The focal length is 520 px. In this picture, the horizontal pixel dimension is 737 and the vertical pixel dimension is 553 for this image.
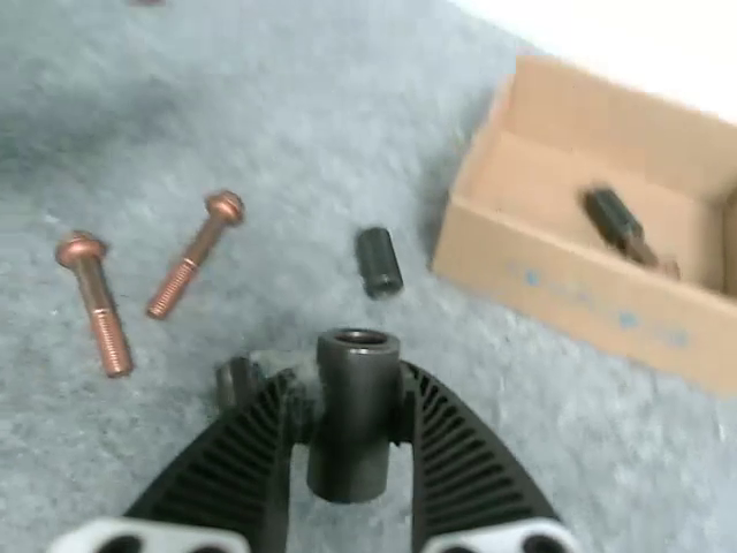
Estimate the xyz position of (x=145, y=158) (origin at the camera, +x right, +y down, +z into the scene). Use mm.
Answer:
(-129, -65, 287)

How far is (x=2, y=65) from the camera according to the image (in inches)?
12.68

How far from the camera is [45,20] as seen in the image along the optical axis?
356 millimetres

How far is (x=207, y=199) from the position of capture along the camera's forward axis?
0.262 metres

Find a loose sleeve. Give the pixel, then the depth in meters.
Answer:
(378, 262), 0.247 meters

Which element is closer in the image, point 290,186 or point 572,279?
point 572,279

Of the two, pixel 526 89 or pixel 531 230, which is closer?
pixel 531 230

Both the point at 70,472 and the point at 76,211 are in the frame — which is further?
the point at 76,211

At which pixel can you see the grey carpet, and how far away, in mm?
[173,105], 318 mm

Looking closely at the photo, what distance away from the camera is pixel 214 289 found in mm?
240

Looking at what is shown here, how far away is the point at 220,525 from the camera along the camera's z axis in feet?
0.256

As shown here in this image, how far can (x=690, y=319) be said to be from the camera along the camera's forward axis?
0.728 feet

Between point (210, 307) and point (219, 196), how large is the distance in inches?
2.38

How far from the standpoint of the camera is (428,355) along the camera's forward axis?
0.233 meters

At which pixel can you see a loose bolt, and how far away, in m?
[96, 305], 0.218 m

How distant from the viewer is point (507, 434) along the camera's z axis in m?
0.214

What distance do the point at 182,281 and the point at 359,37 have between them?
251mm

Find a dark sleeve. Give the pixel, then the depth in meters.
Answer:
(351, 442), 0.115 meters

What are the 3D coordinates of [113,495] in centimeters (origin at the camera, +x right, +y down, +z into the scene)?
(-9.2, 7.6, 18.1)

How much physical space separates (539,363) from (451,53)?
25.9cm

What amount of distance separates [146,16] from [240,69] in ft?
0.299
